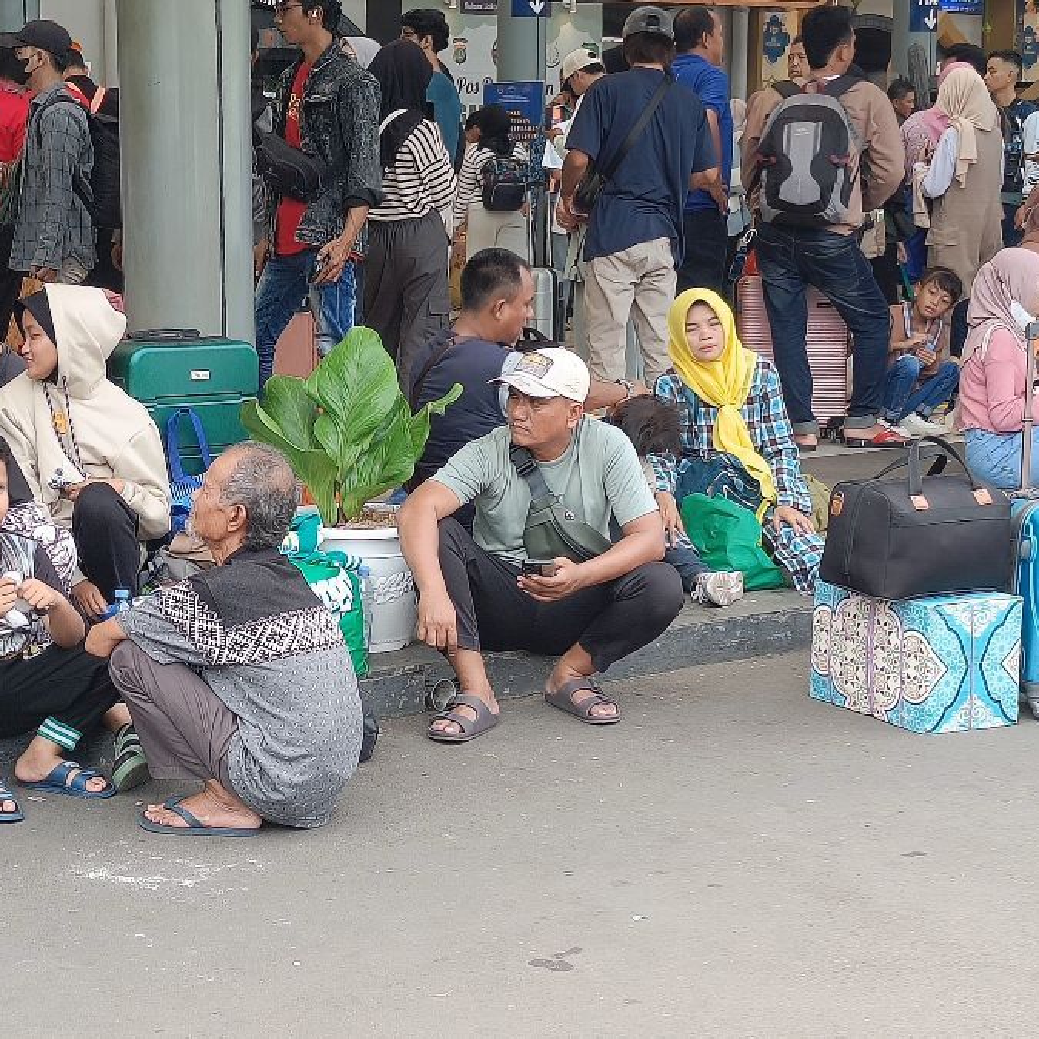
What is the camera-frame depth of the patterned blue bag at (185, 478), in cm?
650.8
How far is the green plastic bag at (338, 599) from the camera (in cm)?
587.9
